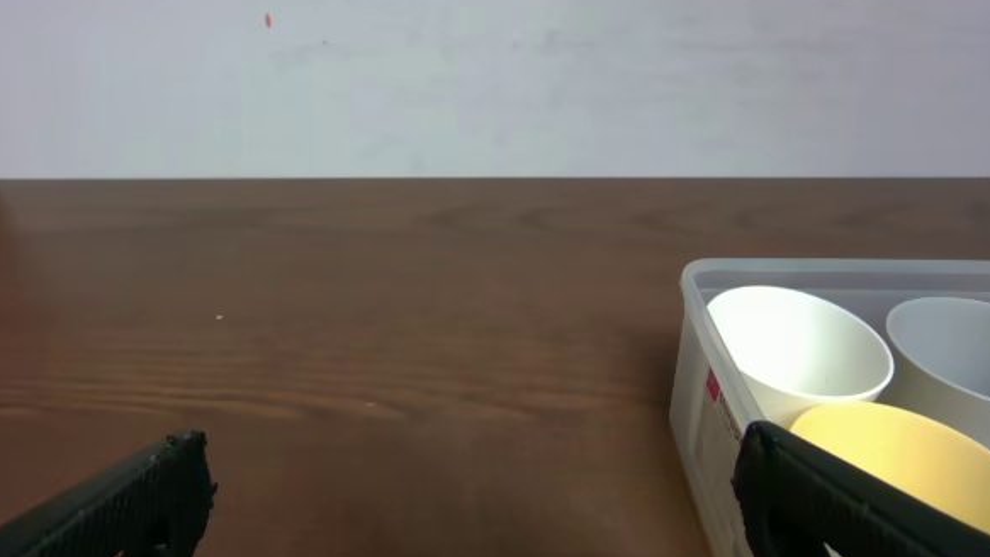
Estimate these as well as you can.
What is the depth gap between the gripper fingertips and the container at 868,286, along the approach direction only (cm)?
17.1 cm.
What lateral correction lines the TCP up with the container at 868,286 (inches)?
Right 8.1 in.
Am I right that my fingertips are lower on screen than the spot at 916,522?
No.
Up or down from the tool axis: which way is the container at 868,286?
Down.
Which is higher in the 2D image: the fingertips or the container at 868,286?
The container at 868,286.
